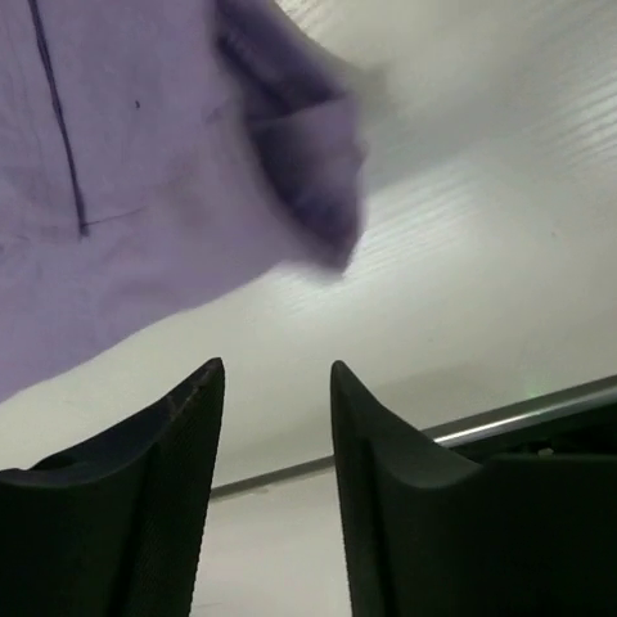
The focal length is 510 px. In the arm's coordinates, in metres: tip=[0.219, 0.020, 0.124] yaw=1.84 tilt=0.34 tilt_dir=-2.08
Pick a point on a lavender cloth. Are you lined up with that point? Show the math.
Lavender cloth: at (211, 129)
Spot straight below the gripper: (343, 206)
Gap right in the image: about -0.062 m
Gap up in the image: about 0.032 m
Image right, in the arm's axes = (cos(yaw), sin(yaw)) = (cos(1.84), sin(1.84)) = (-0.266, 0.964)
Image up, in the arm's axes = (-sin(yaw), cos(yaw)) = (-0.964, -0.266)
Move = gap right * image right + gap up * image up = -0.062 * (-0.266, 0.964) + 0.032 * (-0.964, -0.266) = (-0.014, -0.068) m
New position = tip + move = (0.219, 0.020) + (-0.014, -0.068) = (0.205, -0.048) m
Length of the move = sqrt((-0.014)^2 + (-0.068)^2) = 0.069 m
Lined up (within 0.02 m)? 0.069 >= 0.02, so no
